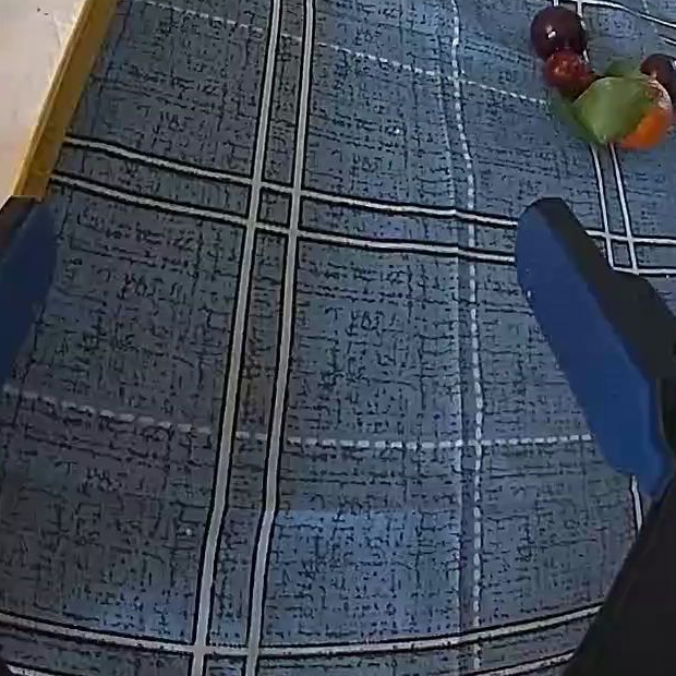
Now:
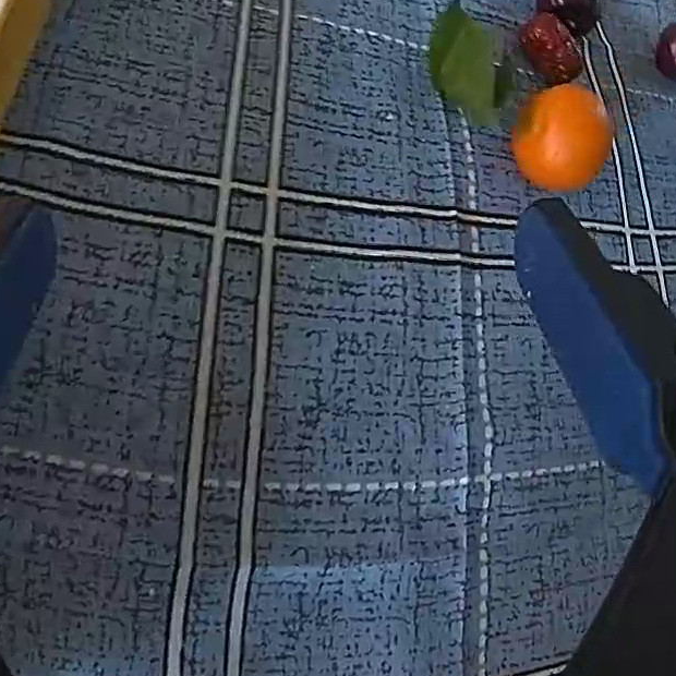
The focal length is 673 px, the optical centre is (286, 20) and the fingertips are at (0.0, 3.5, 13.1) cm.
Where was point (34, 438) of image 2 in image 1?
[89, 394]
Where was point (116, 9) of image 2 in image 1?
[161, 32]
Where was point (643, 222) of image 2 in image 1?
[622, 230]
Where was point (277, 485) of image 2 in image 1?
[298, 440]
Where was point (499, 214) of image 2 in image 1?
[494, 214]
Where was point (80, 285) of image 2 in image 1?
[132, 264]
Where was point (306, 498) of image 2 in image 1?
[323, 452]
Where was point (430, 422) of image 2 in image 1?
[429, 391]
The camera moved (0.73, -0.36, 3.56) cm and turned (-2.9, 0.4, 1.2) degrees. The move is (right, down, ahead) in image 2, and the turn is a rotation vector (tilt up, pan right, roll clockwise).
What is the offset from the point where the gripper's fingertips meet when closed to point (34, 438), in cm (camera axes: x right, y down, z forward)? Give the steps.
Match in image 1: (89, 394)
Lens distortion: too large to triangulate
Depth: about 13.3 cm
Right of the camera: about -6.2 cm
Down from the camera: about 10.3 cm
From the fingertips = (right, down, depth) - fingertips = (-6.2, 10.3, 13.3) - (0.0, 3.5, 13.1) = (-6.2, 6.8, 0.2) cm
Between the fingers? no
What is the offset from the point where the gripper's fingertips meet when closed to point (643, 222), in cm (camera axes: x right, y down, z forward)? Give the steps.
Match in image 1: (622, 230)
Lens distortion: significant, but it mostly cancels in the depth
Without the rotation = (622, 230) rotated by (2.9, -0.4, -1.2) degrees = (615, 186)
Disparity in y = 186 - 222 = -36 px
Pixels from centre = 186 - 20 = 166 px
Depth = (focal length * move down - pixels from centre * move ahead) / disparity = (673 * (-0.36) - 166 * 3.56) / (-36) = (-242.28 - 590.96) / (-36) = -833.24 / (-36) = 23.1 cm
Right of the camera: about 14.2 cm
Down from the camera: about 8.0 cm
From the fingertips = (right, down, depth) - fingertips = (14.2, 8.0, 23.1) - (0.0, 3.5, 13.1) = (14.2, 4.5, 10.0) cm
Between the fingers? no
